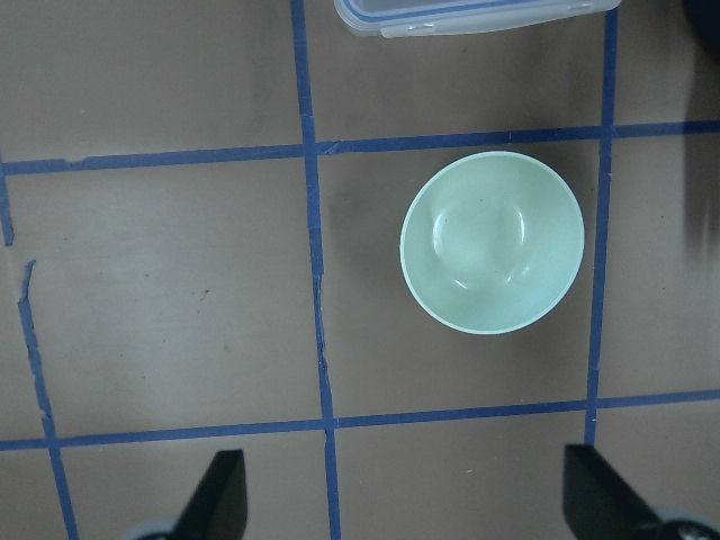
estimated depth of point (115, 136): 41 cm
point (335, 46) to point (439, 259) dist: 18 cm
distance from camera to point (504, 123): 42 cm
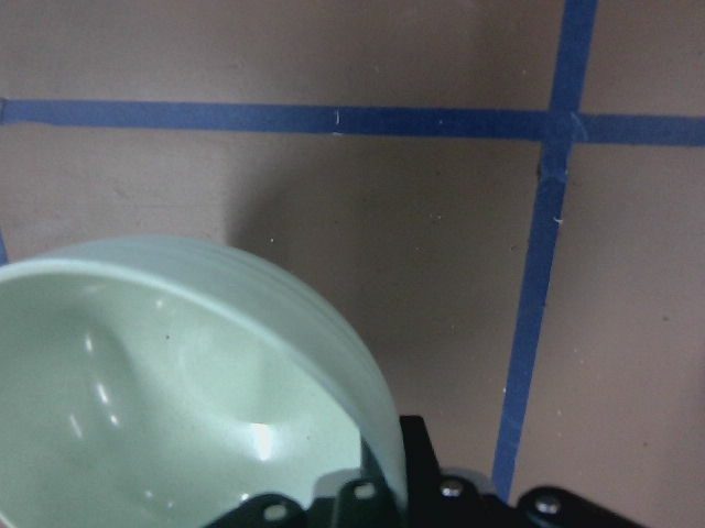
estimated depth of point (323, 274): 21 cm
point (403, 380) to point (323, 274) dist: 6 cm
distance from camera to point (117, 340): 18 cm
